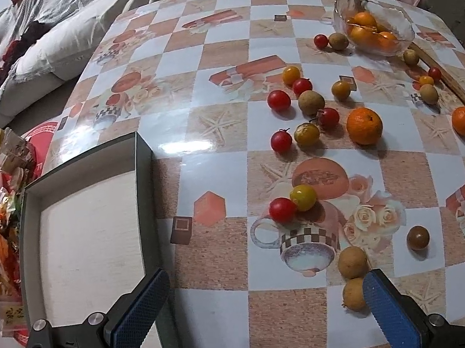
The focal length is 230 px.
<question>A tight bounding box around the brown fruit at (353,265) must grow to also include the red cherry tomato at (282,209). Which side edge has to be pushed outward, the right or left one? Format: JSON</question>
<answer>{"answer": "left"}</answer>
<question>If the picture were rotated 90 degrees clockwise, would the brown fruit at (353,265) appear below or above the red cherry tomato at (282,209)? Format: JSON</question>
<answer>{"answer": "below"}</answer>
